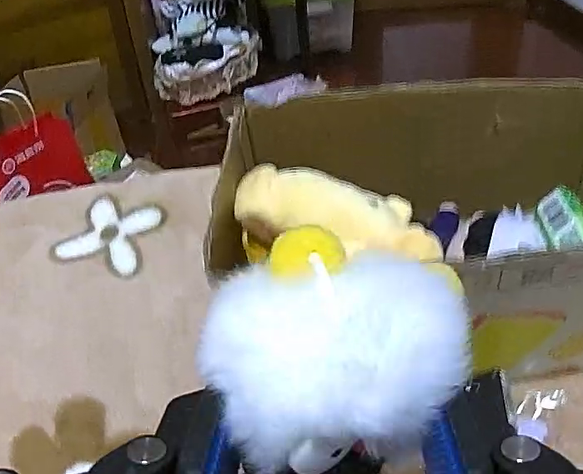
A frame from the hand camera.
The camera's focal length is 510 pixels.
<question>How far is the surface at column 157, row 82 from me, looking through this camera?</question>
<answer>Estimated at 1236 mm.</answer>
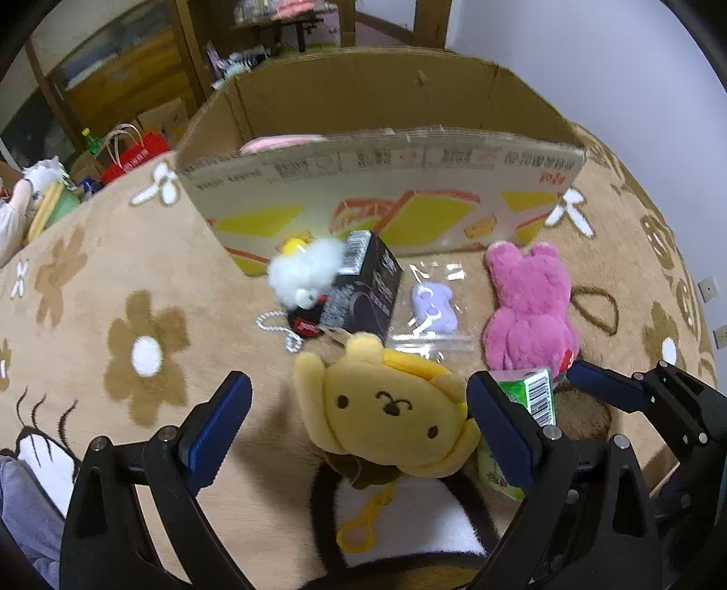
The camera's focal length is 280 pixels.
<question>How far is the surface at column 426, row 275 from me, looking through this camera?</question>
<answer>Estimated at 202 mm.</answer>
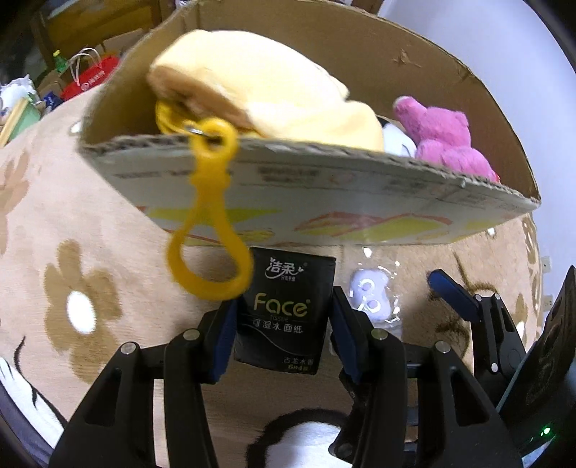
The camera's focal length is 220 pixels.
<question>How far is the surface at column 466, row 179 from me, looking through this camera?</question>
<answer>Estimated at 64 mm.</answer>
